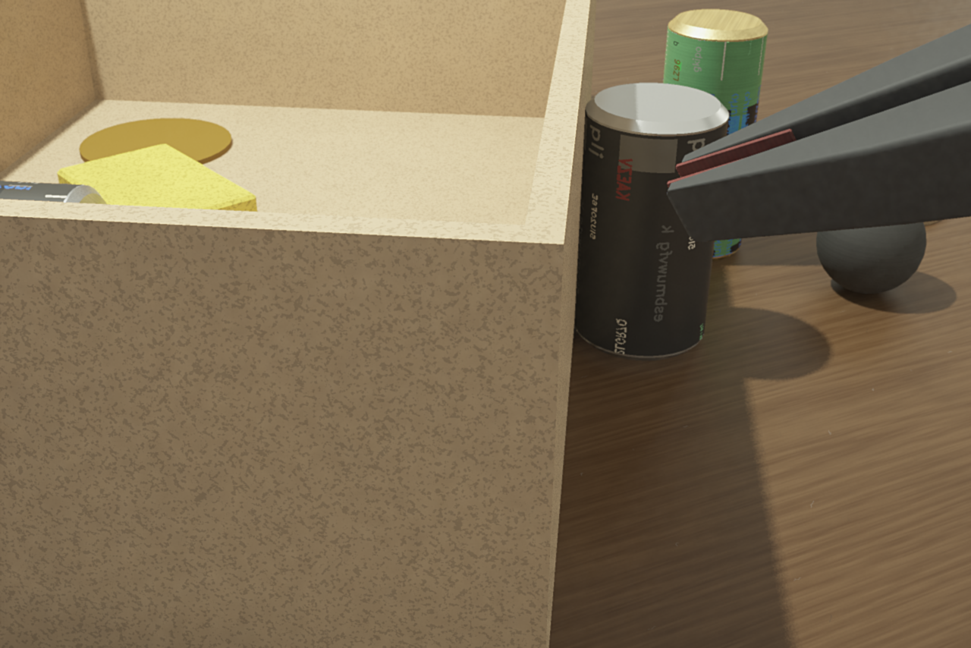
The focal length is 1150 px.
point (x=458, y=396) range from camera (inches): 12.0
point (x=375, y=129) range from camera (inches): 33.5
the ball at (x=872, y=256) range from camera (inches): 23.5
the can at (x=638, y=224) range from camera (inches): 20.7
